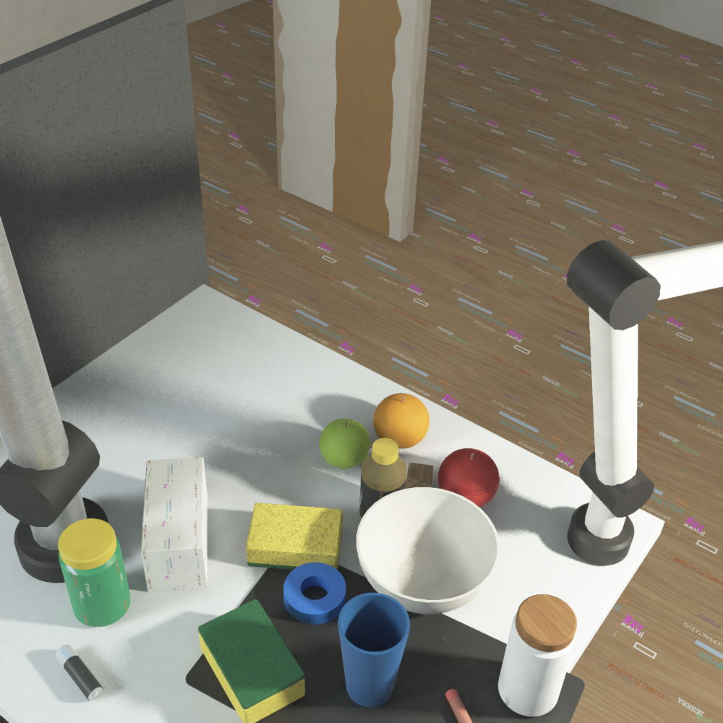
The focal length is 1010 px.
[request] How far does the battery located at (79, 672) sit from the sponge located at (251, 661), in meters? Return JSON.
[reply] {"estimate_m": 0.179}
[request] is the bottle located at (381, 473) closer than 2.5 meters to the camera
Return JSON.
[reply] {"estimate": true}
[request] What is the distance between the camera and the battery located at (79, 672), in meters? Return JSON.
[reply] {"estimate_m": 1.028}
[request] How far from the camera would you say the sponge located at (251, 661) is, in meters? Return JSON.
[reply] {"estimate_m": 1.017}
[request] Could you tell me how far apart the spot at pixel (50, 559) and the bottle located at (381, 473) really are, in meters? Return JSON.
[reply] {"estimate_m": 0.380}
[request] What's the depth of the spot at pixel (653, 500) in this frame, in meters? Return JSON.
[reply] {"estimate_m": 2.203}
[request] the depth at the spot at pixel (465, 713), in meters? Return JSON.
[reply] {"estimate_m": 1.013}
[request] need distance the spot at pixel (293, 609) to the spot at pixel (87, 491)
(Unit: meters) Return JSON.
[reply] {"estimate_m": 0.315}
